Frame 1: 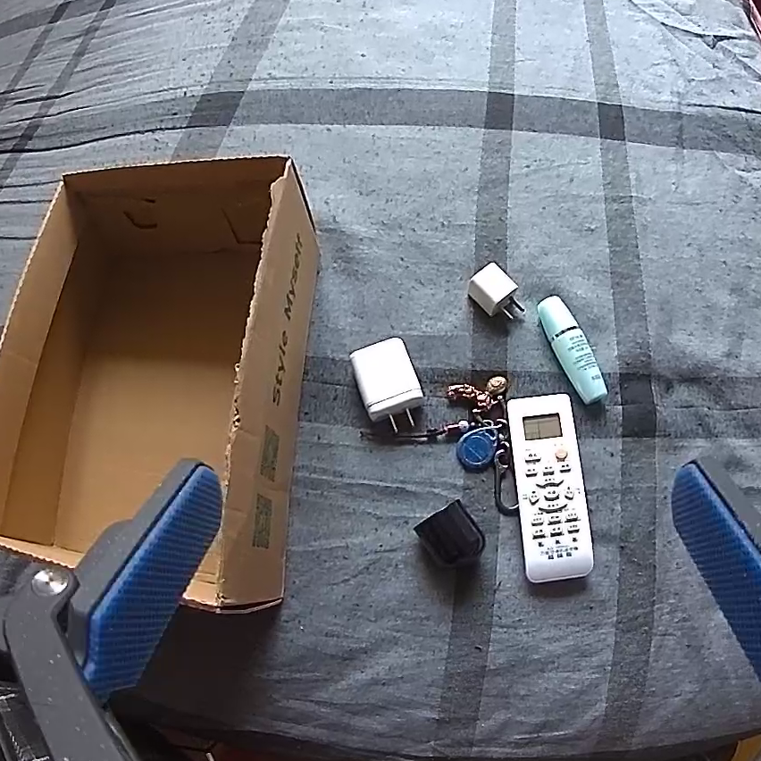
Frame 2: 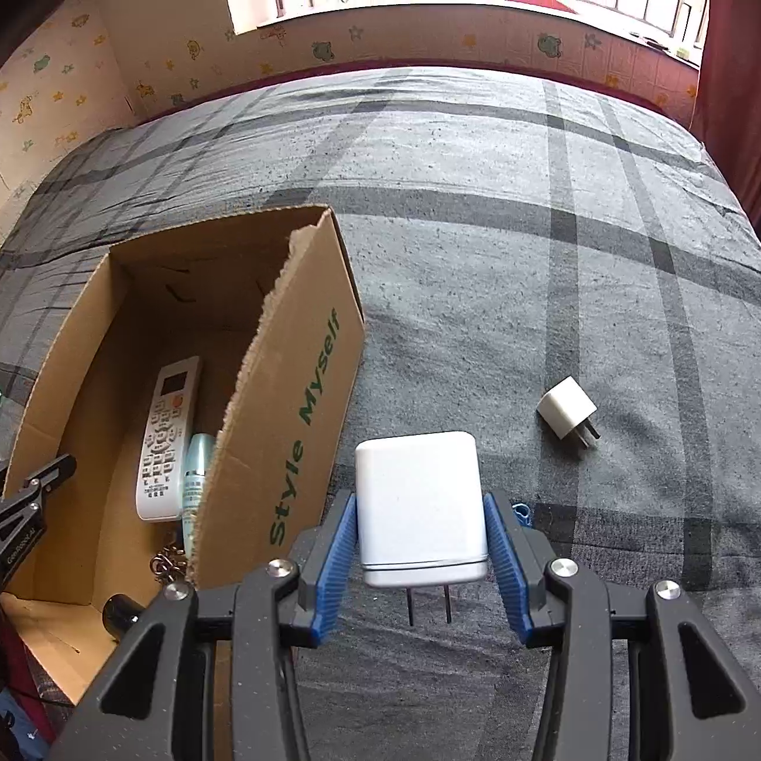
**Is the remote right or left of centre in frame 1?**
right

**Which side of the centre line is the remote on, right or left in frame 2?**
left

